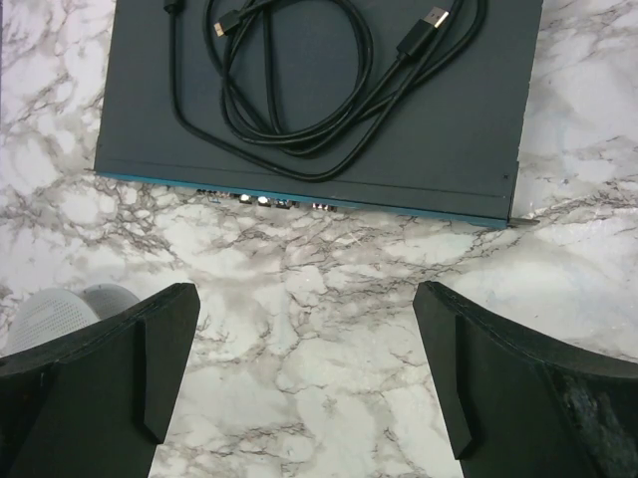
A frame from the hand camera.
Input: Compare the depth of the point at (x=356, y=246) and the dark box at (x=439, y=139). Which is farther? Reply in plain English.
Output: I think the point at (x=356, y=246).
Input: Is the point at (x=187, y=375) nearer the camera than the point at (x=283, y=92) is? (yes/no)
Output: No.
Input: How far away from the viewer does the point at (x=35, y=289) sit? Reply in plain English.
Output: About 56.6 cm from the camera.
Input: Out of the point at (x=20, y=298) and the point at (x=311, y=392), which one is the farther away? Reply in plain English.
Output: The point at (x=20, y=298) lies farther out.
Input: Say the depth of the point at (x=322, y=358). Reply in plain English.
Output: Its depth is about 37.8 cm.
